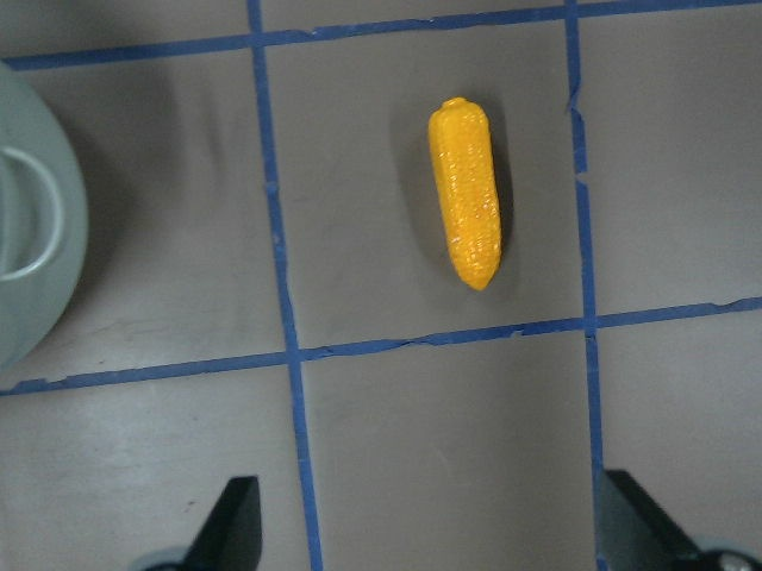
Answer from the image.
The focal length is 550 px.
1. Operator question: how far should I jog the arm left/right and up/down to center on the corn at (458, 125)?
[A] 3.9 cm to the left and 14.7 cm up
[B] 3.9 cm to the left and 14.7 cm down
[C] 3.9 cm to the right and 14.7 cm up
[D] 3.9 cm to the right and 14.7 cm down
[C]
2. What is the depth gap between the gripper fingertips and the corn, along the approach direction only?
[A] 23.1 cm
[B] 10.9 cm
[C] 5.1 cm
[A]
